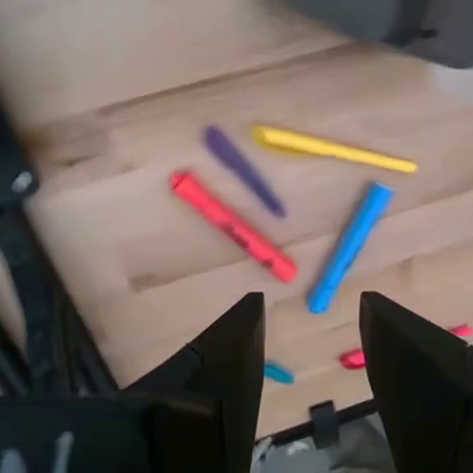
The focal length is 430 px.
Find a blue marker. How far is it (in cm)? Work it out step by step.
Location: (380, 195)
Endpoints: (314, 313), (384, 186)
Span in pixels = sqrt((384 - 314)**2 + (313 - 186)**2) = 145 px
True span ~ 12.0 cm
Depth = focal length * true span / span in pixels = 430 * 12.0 / 145 = 35.6 cm
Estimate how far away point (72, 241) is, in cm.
30.7
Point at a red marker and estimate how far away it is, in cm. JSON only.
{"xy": [187, 185], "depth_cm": 30.3}
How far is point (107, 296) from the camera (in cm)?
33.0
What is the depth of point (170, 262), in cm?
33.2
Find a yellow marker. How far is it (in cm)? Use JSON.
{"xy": [280, 138], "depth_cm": 30.6}
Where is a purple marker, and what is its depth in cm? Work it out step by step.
Location: (222, 149)
Endpoints: (205, 129), (283, 215)
Span in pixels = sqrt((283 - 205)**2 + (215 - 129)**2) = 116 px
True span ~ 8.7 cm
Depth = focal length * true span / span in pixels = 430 * 8.7 / 116 = 32.2 cm
